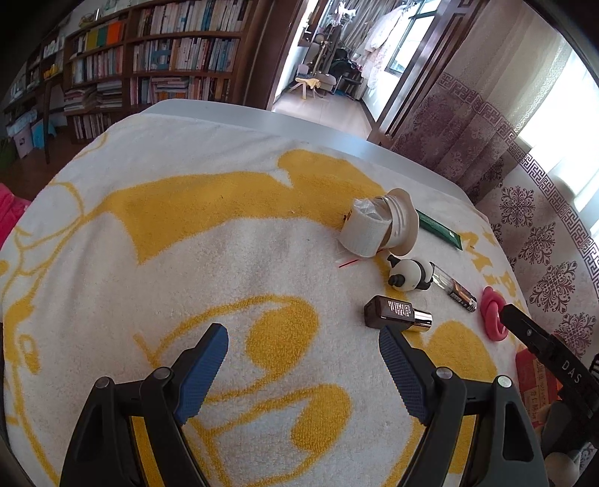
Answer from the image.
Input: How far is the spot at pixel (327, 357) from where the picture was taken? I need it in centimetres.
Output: 14.3 cm.
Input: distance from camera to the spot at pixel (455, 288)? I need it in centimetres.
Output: 21.4 cm.
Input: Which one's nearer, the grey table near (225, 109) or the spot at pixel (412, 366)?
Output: The spot at pixel (412, 366).
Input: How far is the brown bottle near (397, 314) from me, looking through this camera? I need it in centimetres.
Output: 15.7 cm.
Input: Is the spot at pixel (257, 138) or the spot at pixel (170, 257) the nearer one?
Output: The spot at pixel (170, 257).
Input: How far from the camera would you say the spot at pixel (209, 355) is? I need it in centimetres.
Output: 8.9 cm.
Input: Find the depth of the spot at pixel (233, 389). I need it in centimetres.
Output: 11.3 cm.
